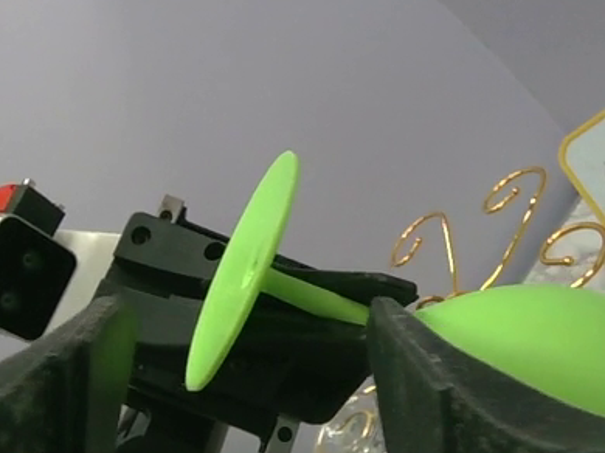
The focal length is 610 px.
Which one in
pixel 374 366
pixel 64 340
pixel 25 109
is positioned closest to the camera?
pixel 64 340

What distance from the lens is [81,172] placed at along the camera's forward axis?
76.9 centimetres

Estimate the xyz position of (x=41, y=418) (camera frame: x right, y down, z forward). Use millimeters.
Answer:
(-40, 29, 91)

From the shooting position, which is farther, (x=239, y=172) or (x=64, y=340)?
(x=239, y=172)

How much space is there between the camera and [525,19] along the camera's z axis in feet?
2.829

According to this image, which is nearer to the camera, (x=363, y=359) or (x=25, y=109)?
(x=363, y=359)

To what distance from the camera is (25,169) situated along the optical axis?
2.452ft

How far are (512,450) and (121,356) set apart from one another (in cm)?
9.9

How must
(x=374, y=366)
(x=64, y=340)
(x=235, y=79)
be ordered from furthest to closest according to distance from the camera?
1. (x=235, y=79)
2. (x=374, y=366)
3. (x=64, y=340)

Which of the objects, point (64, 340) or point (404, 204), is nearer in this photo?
point (64, 340)

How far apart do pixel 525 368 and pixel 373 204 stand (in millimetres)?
743

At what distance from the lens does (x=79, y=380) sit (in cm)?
10.7

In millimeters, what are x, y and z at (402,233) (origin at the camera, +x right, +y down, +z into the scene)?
(149, 11, 922)

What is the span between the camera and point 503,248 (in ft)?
3.220

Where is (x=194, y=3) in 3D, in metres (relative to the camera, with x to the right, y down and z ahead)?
(-0.146, -0.301, 0.817)

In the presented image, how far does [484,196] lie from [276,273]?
84.1 cm

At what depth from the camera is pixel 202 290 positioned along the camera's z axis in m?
0.224

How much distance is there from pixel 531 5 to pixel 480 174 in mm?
257

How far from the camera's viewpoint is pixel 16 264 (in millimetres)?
231

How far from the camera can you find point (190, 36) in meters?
0.814

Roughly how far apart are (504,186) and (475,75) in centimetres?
18.1

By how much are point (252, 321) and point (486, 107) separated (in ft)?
2.822

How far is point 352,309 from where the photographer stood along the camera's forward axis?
0.590 feet
